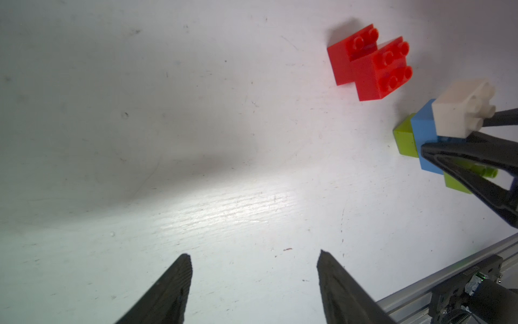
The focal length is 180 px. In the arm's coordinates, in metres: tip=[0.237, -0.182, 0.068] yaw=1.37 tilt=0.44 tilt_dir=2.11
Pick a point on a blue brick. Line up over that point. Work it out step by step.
Blue brick: pixel (425, 134)
Spot straight below the gripper: (232, 212)
Offset right in the image ≈ 0.176 m
Offset up in the image ≈ 0.057 m
Image right, in the arm's axes = (cos(yaw), sin(yaw)) = (cos(1.37), sin(1.37)) = (0.199, 0.980)
Image up, in the arm's axes = (-sin(yaw), cos(yaw)) = (-0.980, 0.199)
Move = offset right × image right + offset up × image up = 0.176 × (0.199, 0.980) + 0.057 × (-0.980, 0.199) = (-0.021, 0.184) m
New position = tip + move = (0.237, -0.182) + (-0.021, 0.184) = (0.216, 0.002) m
Distance to move = √((-0.021)² + 0.184²) = 0.185 m
Lined up already (within 0.02 m)? 0.185 ≥ 0.02, so no
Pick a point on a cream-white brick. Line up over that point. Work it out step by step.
Cream-white brick: pixel (462, 107)
Spot straight below the gripper: (232, 212)
Offset right in the image ≈ 0.166 m
Offset up in the image ≈ 0.078 m
Image right, in the arm's axes = (cos(yaw), sin(yaw)) = (cos(1.37), sin(1.37)) = (0.199, 0.980)
Image up, in the arm's axes = (-sin(yaw), cos(yaw)) = (-0.980, 0.199)
Move = offset right × image right + offset up × image up = 0.166 × (0.199, 0.980) + 0.078 × (-0.980, 0.199) = (-0.043, 0.178) m
New position = tip + move = (0.237, -0.182) + (-0.043, 0.178) = (0.194, -0.004) m
Distance to move = √((-0.043)² + 0.178²) = 0.183 m
Lined up already (within 0.02 m)? 0.183 ≥ 0.02, so no
